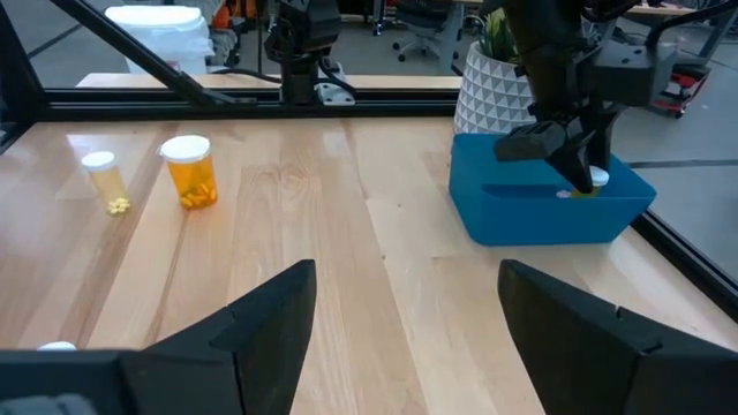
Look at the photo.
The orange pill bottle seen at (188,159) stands 0.065 metres high.
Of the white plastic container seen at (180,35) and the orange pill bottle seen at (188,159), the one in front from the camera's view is the orange pill bottle.
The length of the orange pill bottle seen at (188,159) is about 0.075 metres.
